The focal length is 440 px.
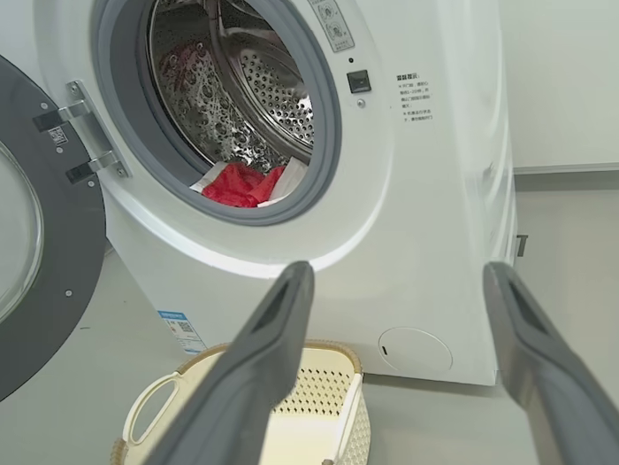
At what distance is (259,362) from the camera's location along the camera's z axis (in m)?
0.077

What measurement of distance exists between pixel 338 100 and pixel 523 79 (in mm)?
599

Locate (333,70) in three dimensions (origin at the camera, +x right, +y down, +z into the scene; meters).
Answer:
(0.024, -0.155, 0.417)

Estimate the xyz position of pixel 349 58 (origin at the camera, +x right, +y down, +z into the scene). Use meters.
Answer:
(0.038, -0.162, 0.402)

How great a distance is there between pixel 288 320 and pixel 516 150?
985 mm

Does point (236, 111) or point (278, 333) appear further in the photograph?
point (236, 111)

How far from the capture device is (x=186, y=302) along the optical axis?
73.0 centimetres

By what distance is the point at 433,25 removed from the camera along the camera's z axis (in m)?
0.339

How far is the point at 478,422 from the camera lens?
1.781 ft

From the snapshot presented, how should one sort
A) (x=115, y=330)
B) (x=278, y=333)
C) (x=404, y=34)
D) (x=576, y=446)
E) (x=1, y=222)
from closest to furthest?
(x=576, y=446)
(x=278, y=333)
(x=404, y=34)
(x=1, y=222)
(x=115, y=330)

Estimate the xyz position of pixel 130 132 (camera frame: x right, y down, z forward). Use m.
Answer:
(-0.219, -0.125, 0.581)

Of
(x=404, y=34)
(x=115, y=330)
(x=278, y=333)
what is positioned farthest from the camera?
(x=115, y=330)

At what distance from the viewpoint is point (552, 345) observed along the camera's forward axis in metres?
0.073

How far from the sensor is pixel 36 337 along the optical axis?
55.1cm

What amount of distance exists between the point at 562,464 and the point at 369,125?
400 mm

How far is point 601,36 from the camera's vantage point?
0.724 m

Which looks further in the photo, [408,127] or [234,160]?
[234,160]

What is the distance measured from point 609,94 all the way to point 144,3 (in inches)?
31.96

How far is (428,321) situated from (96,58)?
0.498m

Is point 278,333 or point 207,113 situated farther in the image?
point 207,113

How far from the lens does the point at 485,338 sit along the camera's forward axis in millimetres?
504

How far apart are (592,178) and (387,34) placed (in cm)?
85.1

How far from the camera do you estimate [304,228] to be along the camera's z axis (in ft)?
1.817
